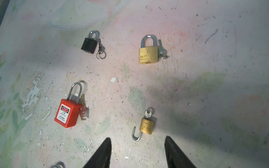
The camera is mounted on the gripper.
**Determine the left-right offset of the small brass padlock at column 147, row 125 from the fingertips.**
Right by 1.8 centimeters.

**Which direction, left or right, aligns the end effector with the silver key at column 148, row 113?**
Right.

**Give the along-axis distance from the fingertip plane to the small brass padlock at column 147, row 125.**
5.1 centimeters.

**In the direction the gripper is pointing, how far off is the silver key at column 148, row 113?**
6.7 centimeters.

